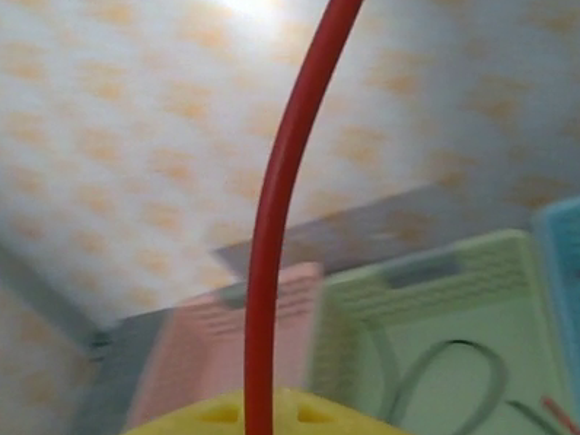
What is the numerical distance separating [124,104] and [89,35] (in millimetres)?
83

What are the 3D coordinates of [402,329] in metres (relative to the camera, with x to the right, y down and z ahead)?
(0.117, 0.115, 0.598)

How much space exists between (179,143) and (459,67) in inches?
12.27

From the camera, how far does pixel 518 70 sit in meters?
0.511

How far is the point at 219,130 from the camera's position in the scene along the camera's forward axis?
62.1 cm

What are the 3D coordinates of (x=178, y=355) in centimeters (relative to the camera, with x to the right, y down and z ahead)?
(-13.3, 16.3, 67.8)

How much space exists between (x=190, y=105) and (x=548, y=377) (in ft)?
1.406

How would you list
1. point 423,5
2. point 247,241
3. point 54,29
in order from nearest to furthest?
point 423,5, point 54,29, point 247,241

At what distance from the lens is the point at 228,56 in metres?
0.555

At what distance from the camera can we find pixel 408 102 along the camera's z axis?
1.816 ft

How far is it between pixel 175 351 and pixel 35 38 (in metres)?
0.381

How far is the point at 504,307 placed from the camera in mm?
553

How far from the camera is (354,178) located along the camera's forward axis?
2.064ft

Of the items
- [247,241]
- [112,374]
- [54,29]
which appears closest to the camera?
[54,29]

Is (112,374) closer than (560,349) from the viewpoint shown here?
No

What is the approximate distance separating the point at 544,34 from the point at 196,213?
17.16 inches

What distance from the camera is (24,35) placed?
582 millimetres

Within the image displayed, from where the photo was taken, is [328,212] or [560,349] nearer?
[560,349]

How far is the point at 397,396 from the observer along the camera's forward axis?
0.548 m

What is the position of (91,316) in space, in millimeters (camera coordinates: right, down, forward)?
(-329, 162, 935)

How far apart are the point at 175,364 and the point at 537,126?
46.8 cm

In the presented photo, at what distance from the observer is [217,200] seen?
69.5 centimetres

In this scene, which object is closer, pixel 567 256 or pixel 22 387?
pixel 567 256
